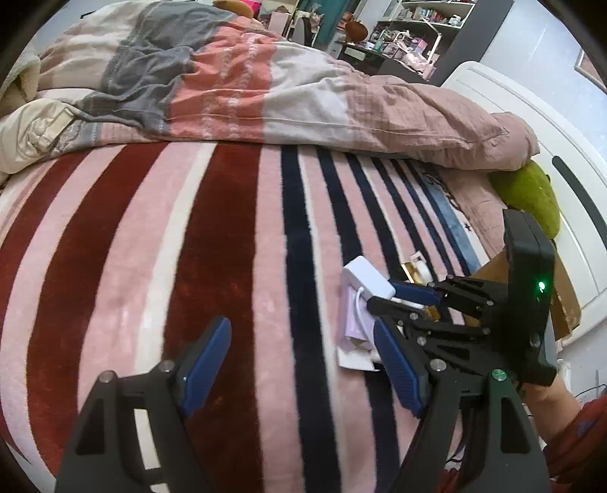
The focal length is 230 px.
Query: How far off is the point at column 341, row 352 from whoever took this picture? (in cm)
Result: Depth: 19.6 centimetres.
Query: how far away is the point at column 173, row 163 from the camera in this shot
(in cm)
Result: Looks like 25.9 centimetres.
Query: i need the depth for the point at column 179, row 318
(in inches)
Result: The point at column 179, row 318 sits about 6.5 inches away.
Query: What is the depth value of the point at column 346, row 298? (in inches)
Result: Maybe 8.5 inches.
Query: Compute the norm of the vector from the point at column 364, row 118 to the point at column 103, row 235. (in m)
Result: Looks like 0.442 metres.
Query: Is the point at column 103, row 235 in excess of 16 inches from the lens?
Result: no
